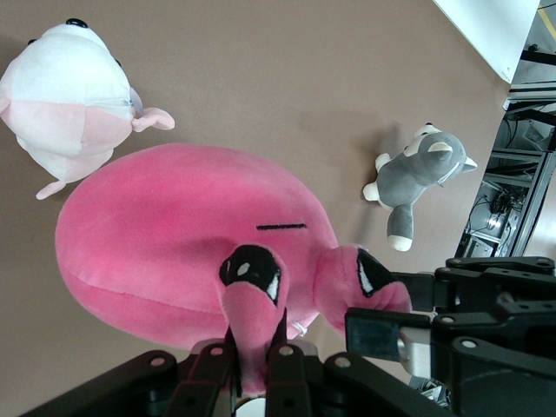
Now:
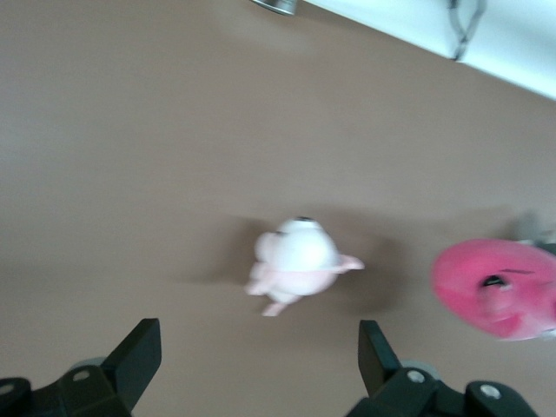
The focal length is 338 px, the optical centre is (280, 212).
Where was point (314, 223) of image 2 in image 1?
[92, 34]
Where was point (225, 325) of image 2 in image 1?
out of view
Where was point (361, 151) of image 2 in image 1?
out of view
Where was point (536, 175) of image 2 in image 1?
[407, 85]
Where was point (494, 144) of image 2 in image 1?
[375, 36]
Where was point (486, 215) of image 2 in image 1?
[354, 118]
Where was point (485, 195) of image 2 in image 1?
[356, 95]
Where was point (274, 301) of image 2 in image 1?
[55, 179]
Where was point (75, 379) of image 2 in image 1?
on the gripper
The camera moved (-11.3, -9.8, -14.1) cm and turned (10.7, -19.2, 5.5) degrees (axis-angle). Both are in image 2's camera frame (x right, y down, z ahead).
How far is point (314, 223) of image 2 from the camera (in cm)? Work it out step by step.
Match in image 1: (92, 34)
Lens distortion: small
Corrected for the turn = (92, 34) rotated by (-10.7, 19.2, -5.5) degrees = (218, 134)
Disparity in x = 218 - 314 = -96 px
Pixels from centre = 218 - 280 = -62 px
Depth = (focal length × move right - pixels from centre × move ahead) / disparity = (338 × (-11.3) - (-62) × (-14.1)) / (-96) = (-3819.4 - 874.2) / (-96) = -4693.6 / (-96) = 48.9 cm
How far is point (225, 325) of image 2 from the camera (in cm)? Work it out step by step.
Match in image 1: out of view, so can't triangulate
Depth ≈ 59.1 cm
